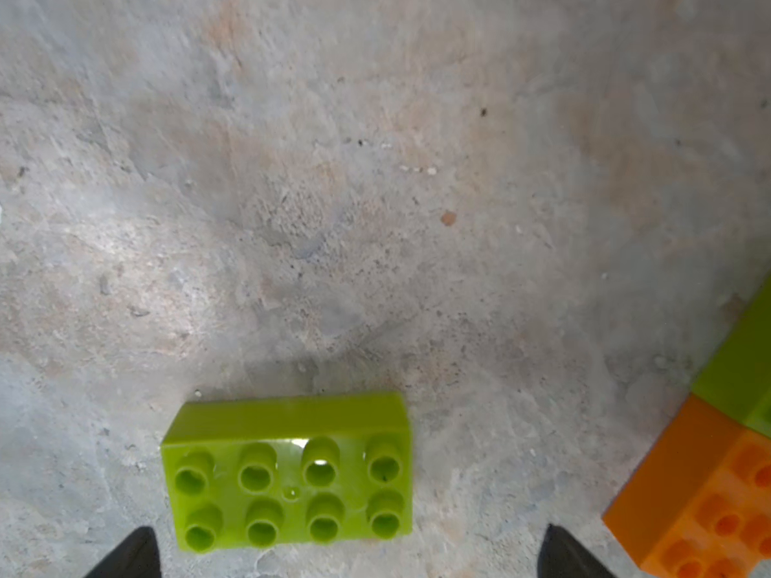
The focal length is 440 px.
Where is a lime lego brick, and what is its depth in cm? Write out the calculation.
Pixel: (281, 470)
Endpoints: (167, 478), (411, 466)
Span in pixels = √((411 − 167)² + (478 − 466)²) = 244 px
Physical span ≈ 6.1 cm
Distance = focal length × physical span ÷ span in pixels = 440 × 6.1 ÷ 244 = 11.0 cm
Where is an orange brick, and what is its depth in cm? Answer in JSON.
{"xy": [717, 494], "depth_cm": 12.0}
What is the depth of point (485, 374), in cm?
12.9
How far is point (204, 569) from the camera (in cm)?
14.5
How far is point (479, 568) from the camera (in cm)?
15.0
